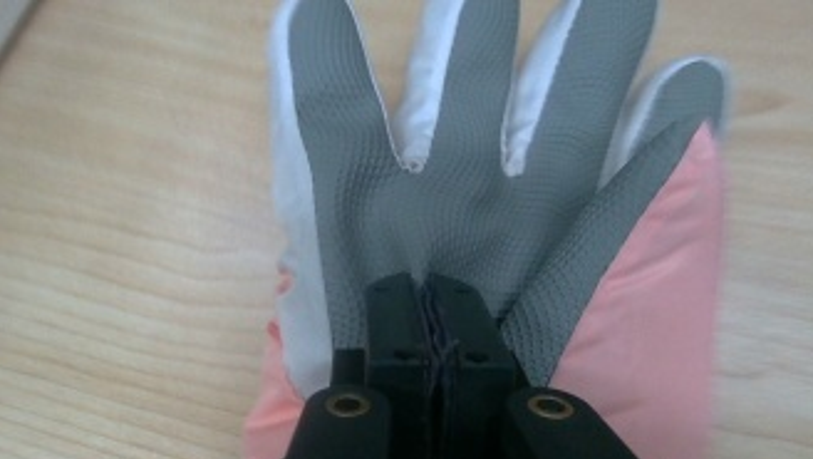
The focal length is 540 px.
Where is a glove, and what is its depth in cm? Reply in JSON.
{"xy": [529, 192], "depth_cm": 16.5}
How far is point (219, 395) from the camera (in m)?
0.16
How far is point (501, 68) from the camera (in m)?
0.18
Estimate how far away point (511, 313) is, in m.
0.14
